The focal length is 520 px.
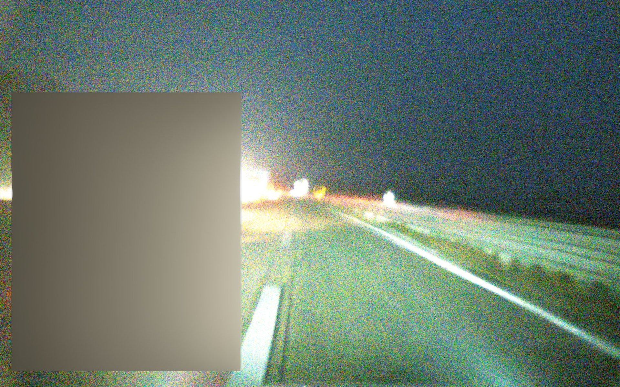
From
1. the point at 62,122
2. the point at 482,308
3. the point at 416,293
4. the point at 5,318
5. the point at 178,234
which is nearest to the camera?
the point at 5,318

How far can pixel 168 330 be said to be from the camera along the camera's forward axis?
569 centimetres

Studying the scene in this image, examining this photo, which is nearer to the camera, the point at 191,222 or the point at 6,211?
the point at 191,222

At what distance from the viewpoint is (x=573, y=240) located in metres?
8.16

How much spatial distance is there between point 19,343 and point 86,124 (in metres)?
45.3

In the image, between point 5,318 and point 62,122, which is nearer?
point 5,318

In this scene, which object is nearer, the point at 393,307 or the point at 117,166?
the point at 393,307

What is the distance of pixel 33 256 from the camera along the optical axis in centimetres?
1180

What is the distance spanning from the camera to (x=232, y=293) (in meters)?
7.67

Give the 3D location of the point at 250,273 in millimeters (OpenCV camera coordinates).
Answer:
(-1178, 1453, 9492)

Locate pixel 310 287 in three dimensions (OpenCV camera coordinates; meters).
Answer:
(-0.08, 1.48, 8.36)

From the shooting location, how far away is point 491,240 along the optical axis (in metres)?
11.7

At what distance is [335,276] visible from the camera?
363 inches

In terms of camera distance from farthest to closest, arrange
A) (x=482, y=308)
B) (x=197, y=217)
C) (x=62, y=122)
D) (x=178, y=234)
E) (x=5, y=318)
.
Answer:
(x=62, y=122) > (x=197, y=217) > (x=178, y=234) > (x=482, y=308) > (x=5, y=318)

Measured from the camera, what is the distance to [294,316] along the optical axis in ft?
21.0

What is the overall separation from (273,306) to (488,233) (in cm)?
653

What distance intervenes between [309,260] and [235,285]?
3.35m

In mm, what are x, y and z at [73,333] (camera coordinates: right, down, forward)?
(-2570, 1454, 5558)

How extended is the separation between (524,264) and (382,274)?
2.79 meters

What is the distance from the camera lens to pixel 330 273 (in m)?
9.74

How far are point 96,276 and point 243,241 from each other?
7.10 m

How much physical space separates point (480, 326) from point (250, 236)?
38.5ft

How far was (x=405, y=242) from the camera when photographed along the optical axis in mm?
16066
